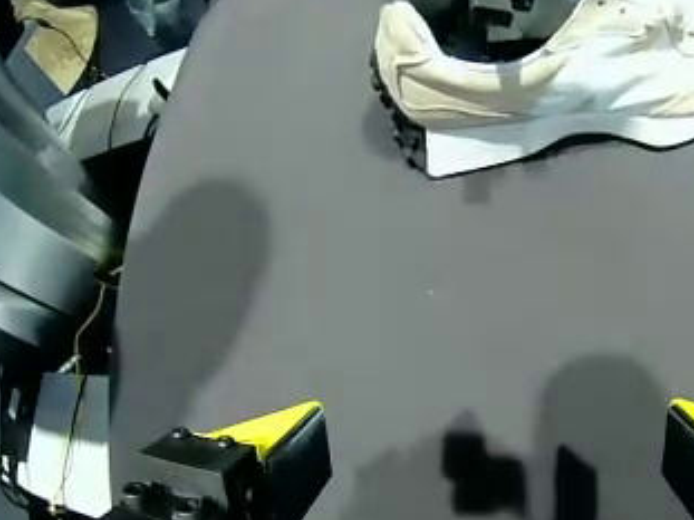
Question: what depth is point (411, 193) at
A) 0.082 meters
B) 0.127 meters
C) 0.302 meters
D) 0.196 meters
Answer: C

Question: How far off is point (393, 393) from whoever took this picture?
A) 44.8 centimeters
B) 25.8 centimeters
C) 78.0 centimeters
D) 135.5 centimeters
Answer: B

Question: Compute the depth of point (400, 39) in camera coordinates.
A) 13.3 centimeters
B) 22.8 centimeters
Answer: B

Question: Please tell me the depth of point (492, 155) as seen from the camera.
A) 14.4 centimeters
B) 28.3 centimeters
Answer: B

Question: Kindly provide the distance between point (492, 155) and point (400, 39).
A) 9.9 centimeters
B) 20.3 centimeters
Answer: A

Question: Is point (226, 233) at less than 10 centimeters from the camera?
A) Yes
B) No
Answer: B

